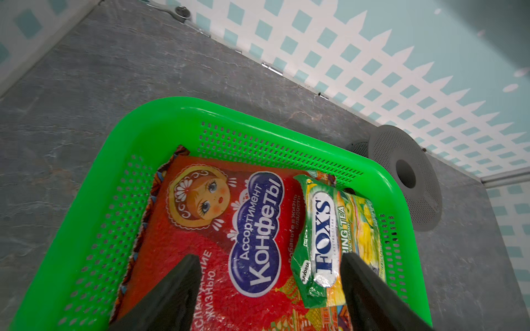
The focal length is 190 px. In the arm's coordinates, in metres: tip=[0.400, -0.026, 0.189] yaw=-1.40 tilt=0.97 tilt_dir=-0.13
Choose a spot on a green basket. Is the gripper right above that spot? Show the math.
Green basket: pixel (115, 160)
Going straight down, the gripper lands at: (225, 259)
Gap right in the picture: about -0.106 m
Gap up in the picture: about 0.074 m
Picture right, in the arm's axes = (cos(yaw), sin(yaw)) = (cos(-1.40), sin(-1.40)) = (0.170, -0.985)
Picture up, in the arm's axes = (-sin(yaw), cos(yaw)) = (0.985, 0.170)
Move = gap right * picture right + gap up * picture up = -0.106 * (0.170, -0.985) + 0.074 * (0.985, 0.170) = (0.055, 0.117) m
Target = tip + move = (0.400, -0.026) + (0.055, 0.117) = (0.455, 0.091) m
Distance to move = sqrt(0.055^2 + 0.117^2) = 0.129 m
Lined up (within 0.02 m)? 0.129 >= 0.02, so no
